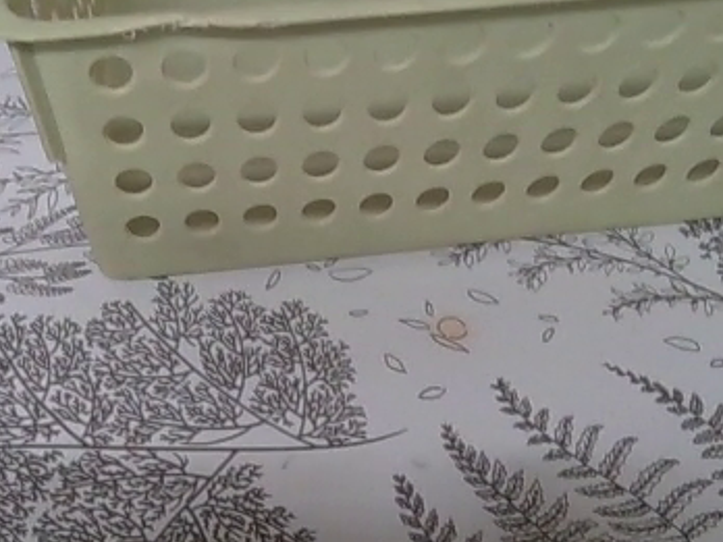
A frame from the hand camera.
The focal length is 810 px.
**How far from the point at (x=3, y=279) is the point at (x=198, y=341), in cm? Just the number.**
6.0

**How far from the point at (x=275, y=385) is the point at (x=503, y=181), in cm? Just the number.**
7.9

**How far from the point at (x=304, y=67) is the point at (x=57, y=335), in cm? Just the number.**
9.4

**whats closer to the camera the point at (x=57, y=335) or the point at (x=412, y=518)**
point at (x=412, y=518)

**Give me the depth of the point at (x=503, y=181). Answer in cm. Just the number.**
21.5

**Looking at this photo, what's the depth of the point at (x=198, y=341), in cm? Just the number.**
20.5

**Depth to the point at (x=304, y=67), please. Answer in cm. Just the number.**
17.4

